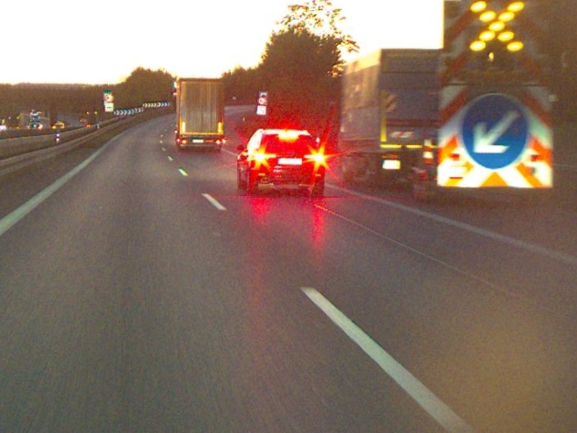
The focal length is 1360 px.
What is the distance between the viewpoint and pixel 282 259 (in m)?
15.9

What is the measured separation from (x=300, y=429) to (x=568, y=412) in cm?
154

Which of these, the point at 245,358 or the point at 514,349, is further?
the point at 514,349

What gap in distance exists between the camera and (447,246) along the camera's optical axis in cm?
1803

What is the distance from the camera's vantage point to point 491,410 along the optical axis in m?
7.60

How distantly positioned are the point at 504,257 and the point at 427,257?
0.91 m

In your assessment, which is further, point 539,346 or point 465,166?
point 465,166

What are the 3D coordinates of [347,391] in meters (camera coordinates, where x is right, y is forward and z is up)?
(0.34, 8.11, -0.97)

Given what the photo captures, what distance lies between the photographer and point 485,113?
1094 inches

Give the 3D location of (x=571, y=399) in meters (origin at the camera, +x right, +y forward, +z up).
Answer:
(1.60, 8.02, -0.98)

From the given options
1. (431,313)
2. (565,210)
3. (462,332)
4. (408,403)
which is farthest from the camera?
(565,210)

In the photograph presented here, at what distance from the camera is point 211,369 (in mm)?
8801

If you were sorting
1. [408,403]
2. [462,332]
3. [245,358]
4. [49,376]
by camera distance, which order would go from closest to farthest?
1. [408,403]
2. [49,376]
3. [245,358]
4. [462,332]

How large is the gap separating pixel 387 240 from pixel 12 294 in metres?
7.43

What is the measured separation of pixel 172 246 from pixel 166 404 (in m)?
9.89

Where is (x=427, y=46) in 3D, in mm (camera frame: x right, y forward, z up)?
(2794, 27761, 3286)

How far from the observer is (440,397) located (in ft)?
26.0

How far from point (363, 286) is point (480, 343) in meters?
3.44

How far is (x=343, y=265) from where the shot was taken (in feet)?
50.5

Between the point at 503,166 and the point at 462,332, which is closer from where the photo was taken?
the point at 462,332

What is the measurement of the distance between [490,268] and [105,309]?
5463 millimetres

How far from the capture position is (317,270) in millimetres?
14812

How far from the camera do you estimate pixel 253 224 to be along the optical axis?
70.2 ft
